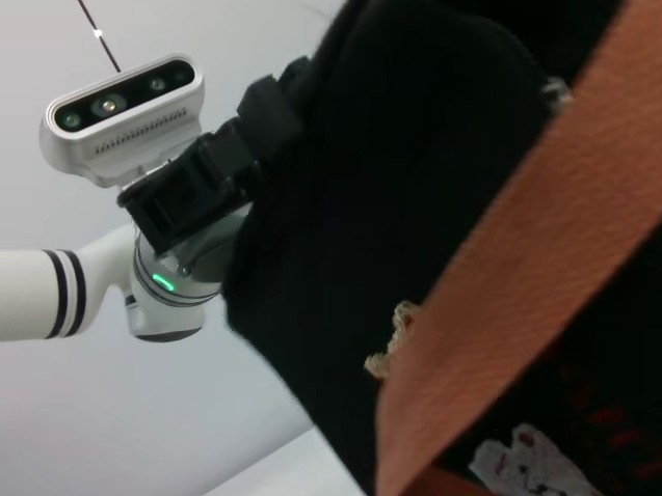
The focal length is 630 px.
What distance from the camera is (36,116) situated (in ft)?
2.226

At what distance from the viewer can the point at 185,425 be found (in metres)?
0.741

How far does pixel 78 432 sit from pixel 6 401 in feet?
0.272

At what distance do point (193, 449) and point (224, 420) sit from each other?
0.048 m

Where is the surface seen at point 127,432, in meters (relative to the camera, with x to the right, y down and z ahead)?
(-0.232, 0.211, 0.726)

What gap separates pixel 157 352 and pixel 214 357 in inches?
2.55

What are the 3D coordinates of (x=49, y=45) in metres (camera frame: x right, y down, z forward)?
(-0.298, -0.215, 0.677)

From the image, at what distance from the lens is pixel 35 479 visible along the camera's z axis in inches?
27.74

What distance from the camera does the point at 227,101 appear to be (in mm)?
717

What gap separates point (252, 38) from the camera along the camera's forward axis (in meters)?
0.721

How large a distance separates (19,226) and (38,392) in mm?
184

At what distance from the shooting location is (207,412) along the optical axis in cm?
74.6

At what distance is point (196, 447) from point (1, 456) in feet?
0.683

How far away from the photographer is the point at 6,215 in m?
0.679

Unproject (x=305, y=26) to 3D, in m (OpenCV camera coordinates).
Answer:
(-0.030, -0.257, 0.734)

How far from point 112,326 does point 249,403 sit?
18.2cm

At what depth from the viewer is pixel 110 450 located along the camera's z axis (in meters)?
0.722

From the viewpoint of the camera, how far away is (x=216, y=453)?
751 mm
